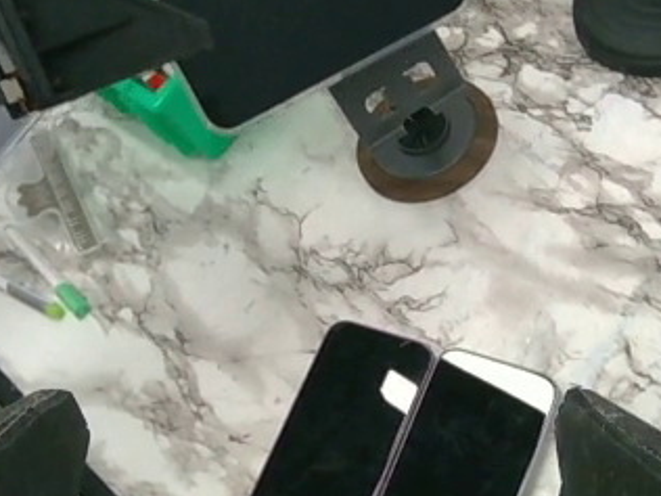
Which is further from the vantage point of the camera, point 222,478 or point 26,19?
point 222,478

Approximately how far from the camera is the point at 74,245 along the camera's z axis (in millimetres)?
616

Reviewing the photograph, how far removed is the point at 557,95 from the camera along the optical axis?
0.515 meters

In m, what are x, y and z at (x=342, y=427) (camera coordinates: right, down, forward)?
(0.006, 0.101, 0.457)

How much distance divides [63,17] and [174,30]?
0.159ft

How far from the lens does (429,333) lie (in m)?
0.472

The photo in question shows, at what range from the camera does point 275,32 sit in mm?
400

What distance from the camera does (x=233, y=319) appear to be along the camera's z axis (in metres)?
0.534

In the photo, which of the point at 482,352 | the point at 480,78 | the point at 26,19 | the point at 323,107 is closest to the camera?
the point at 26,19

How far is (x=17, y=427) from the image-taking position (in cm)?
12.1

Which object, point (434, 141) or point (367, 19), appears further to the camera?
point (434, 141)

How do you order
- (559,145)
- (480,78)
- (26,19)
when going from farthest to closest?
(480,78) → (559,145) → (26,19)

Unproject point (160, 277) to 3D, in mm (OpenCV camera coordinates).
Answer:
(-119, 21, 576)

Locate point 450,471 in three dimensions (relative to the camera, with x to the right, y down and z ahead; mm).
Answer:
(63, 117, 419)

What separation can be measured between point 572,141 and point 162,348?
0.962 feet

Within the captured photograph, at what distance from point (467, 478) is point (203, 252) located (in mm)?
250

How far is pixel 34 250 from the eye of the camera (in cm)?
63.4

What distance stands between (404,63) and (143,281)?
242 mm

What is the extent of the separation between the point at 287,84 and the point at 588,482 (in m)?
0.310

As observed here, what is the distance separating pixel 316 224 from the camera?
542mm

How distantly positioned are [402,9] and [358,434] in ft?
0.738

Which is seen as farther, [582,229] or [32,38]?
[582,229]

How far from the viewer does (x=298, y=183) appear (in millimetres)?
567
